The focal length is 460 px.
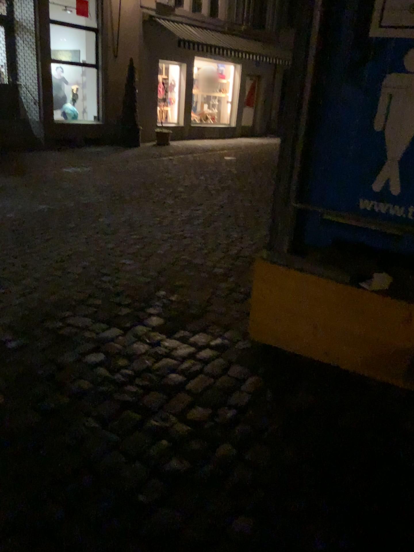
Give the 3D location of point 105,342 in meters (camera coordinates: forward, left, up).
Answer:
(2.72, 0.60, -0.43)

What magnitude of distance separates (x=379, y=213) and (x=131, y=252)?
2.58 m

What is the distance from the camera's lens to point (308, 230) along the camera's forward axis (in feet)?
8.09

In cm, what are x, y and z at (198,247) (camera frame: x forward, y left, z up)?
(440, 8, 21)

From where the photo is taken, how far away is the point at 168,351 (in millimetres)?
2629

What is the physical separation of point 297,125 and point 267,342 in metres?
1.20

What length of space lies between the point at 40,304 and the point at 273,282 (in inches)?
68.0

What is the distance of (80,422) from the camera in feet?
6.74

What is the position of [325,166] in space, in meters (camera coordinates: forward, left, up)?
(2.33, -0.61, 0.53)

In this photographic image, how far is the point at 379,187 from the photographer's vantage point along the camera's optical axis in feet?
7.19

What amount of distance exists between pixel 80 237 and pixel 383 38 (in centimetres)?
347

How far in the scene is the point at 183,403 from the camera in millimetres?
2174

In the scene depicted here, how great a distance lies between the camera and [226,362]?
2518mm

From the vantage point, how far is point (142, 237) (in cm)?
473

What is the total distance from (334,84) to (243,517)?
6.42 feet

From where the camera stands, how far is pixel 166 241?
15.1 feet

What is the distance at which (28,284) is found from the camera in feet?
11.8

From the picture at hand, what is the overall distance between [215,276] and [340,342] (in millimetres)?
1547
